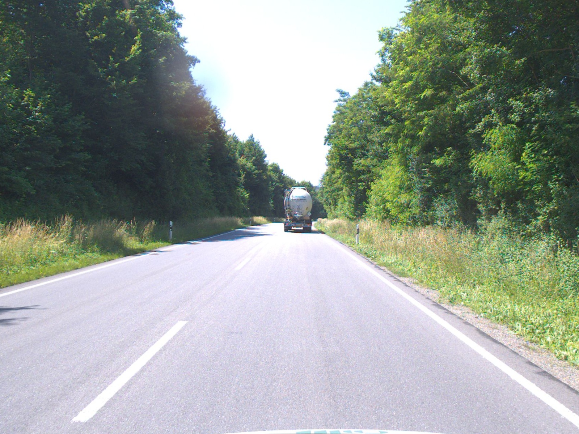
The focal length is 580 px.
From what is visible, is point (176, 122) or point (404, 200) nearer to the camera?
point (404, 200)

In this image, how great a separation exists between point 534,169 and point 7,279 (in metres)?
14.1

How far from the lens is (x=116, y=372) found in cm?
576

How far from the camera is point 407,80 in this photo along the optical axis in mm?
24179

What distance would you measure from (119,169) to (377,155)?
22.1 m

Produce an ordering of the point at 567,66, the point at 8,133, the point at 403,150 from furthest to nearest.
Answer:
the point at 403,150, the point at 8,133, the point at 567,66

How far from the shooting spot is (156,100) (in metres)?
38.9

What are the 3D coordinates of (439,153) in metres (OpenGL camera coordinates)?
(7.91, 3.20, -30.54)

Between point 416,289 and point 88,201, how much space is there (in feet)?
81.0

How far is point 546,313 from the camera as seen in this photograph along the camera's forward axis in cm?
869

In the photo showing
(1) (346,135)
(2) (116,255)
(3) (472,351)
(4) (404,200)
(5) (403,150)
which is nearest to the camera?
(3) (472,351)

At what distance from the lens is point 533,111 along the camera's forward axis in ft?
56.9

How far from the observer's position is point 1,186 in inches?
931

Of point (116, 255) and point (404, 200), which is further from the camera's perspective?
point (404, 200)

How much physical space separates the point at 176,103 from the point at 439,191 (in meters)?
18.5

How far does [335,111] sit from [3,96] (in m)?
45.5

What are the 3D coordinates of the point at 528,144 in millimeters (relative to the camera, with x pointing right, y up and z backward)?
(7285, 2115, -17546)

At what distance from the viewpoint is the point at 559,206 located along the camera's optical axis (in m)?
15.9

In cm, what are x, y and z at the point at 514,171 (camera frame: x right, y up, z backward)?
(738, 144, -1894)

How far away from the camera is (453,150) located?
86.8 ft

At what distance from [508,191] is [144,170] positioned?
28.9 metres

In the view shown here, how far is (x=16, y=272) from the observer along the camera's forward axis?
14433 mm
